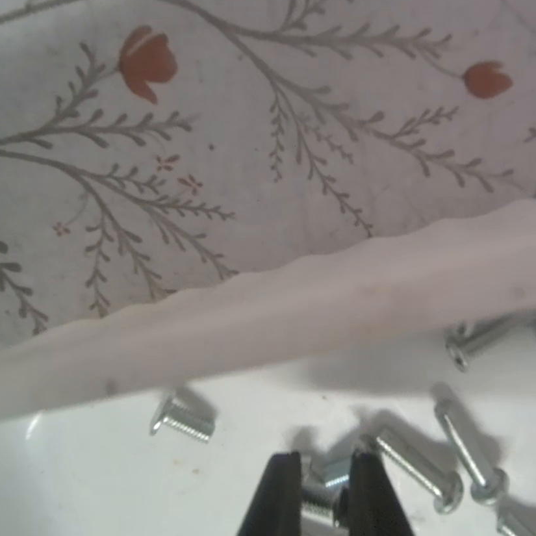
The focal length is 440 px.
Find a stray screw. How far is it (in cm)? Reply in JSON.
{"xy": [443, 485], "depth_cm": 11.3}
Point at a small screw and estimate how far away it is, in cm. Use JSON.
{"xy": [175, 414], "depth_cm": 11.9}
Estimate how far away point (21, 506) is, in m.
0.135
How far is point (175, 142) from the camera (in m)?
0.111
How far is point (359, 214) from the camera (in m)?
0.106
